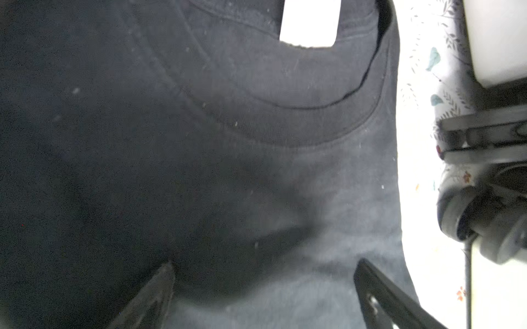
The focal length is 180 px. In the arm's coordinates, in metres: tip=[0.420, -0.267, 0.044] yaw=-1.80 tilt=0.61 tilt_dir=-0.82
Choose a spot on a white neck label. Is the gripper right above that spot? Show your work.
White neck label: at (309, 22)
Spot straight below the gripper: (258, 267)
Offset right in the picture ≈ 0.024 m
Offset up in the picture ≈ 0.122 m
Picture right, in the arm's axes = (cos(yaw), sin(yaw)) = (cos(-1.80), sin(-1.80)) = (-0.227, -0.974)
Picture up, in the arm's axes = (-sin(yaw), cos(yaw)) = (0.974, -0.227)
Move = offset right × picture right + offset up × picture up = 0.024 × (-0.227, -0.974) + 0.122 × (0.974, -0.227) = (0.113, -0.051) m
New position = tip + move = (0.420, -0.267) + (0.113, -0.051) = (0.533, -0.318) m
Length of the move = √(0.113² + (-0.051)²) = 0.124 m
Lined up (within 0.02 m)? 0.124 ≥ 0.02, so no
